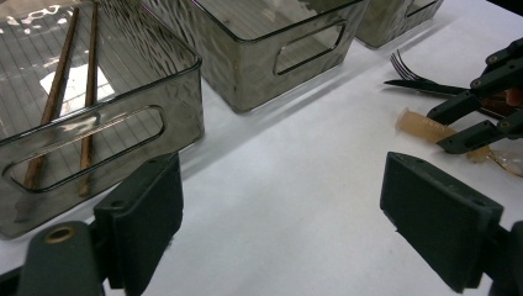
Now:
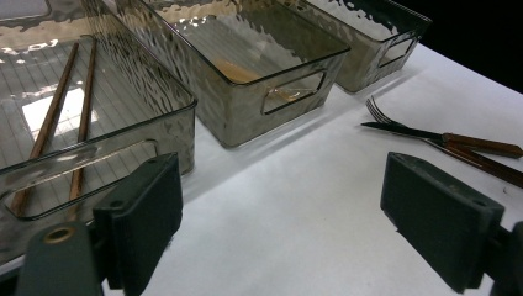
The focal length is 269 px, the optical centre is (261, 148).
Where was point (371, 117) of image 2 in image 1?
[397, 75]
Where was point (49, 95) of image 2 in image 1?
[55, 65]
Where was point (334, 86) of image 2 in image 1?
[355, 42]
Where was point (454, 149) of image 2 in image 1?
[491, 106]
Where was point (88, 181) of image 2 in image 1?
[97, 152]
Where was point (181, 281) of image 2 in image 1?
[196, 249]
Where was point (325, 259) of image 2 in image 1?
[343, 226]
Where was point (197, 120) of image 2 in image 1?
[205, 83]
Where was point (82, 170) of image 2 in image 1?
[90, 140]
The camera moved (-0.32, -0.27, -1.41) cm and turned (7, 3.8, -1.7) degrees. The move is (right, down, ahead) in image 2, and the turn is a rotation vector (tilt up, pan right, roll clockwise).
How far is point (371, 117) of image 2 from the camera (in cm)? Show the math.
In image 1: (397, 75)
Lens distortion: small
Without the rotation = (397, 75) rotated by (-7, -3.8, 1.7) degrees = (374, 115)
Disparity in x = 374 − 371 = 3 px, too small to triangulate
Depth by eye ≈ 33.3 cm
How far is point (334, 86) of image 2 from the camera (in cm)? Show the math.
In image 1: (355, 42)
Lens distortion: small
Without the rotation = (355, 42) rotated by (-7, -3.8, 1.7) degrees = (335, 82)
Disparity in y = 82 − 86 = -4 px, too small to triangulate
Depth by eye ≈ 36.6 cm
